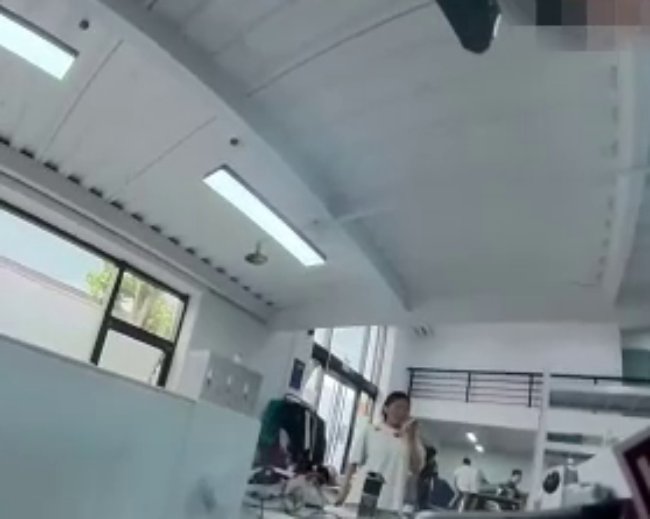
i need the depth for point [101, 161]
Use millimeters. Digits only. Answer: 2596
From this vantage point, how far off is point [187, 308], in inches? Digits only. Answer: 154.0
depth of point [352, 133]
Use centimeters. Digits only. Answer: 232.4
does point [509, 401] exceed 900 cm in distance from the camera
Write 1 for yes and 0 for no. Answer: 0
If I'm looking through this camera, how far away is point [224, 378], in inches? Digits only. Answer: 132.2
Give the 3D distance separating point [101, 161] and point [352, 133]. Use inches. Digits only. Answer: 76.4
